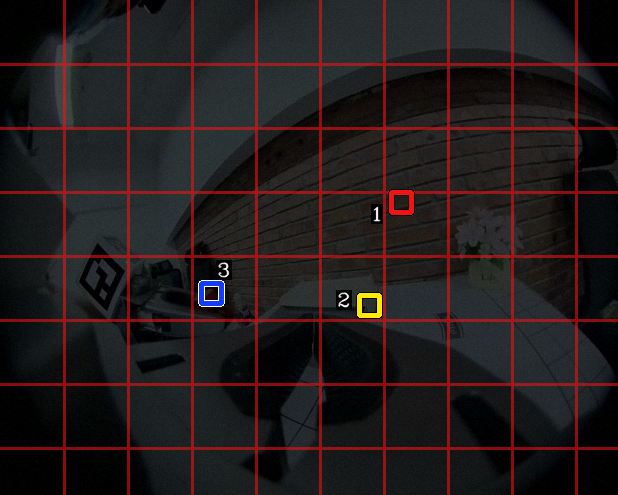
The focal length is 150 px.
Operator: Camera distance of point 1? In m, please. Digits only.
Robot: 0.412
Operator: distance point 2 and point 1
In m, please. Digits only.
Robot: 0.332
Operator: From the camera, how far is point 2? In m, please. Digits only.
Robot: 0.302
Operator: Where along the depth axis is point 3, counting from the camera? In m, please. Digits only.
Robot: 0.174
